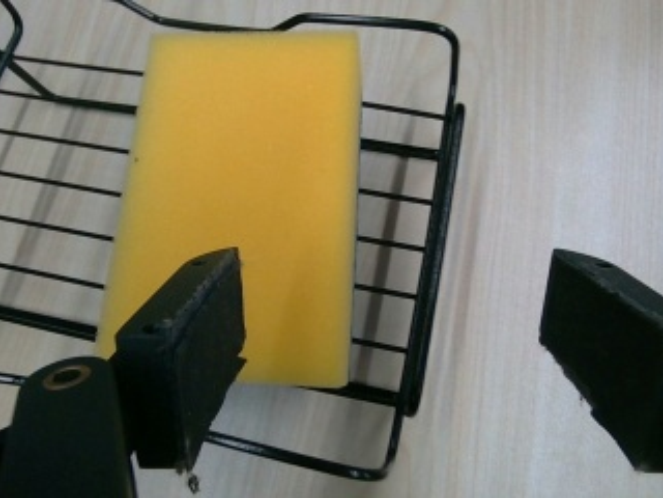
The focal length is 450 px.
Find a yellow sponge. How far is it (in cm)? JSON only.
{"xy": [243, 173], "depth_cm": 13.4}
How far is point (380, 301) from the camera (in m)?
0.187
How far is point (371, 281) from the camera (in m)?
0.189
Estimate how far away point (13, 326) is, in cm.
19.3
